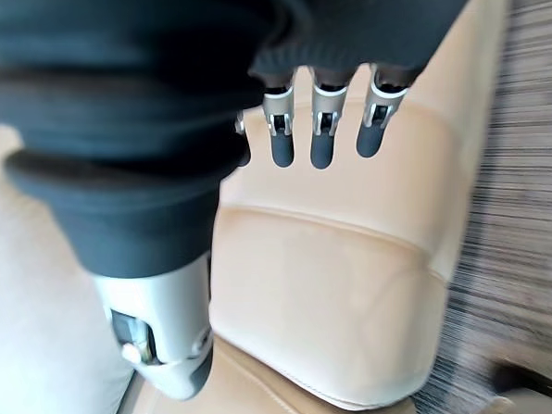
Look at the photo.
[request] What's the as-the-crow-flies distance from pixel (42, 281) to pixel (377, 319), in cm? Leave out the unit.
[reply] 47.6
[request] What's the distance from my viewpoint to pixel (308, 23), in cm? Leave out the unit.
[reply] 5.9
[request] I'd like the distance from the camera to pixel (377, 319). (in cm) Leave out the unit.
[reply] 33.4
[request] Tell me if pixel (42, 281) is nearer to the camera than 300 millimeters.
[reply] No
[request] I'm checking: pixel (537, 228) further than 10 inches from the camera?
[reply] Yes
